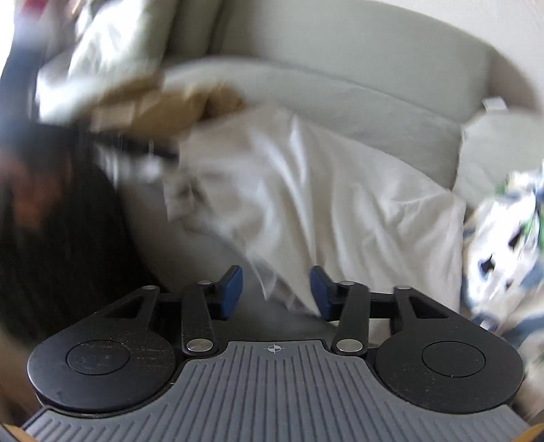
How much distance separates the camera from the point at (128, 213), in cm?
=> about 25.4 cm
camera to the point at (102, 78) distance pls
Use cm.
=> about 64.8 cm
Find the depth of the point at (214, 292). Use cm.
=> about 9.3 cm
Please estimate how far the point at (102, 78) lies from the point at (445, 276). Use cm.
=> about 108.2 cm
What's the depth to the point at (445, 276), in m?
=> about 0.209 m
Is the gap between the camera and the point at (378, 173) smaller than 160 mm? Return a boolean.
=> false
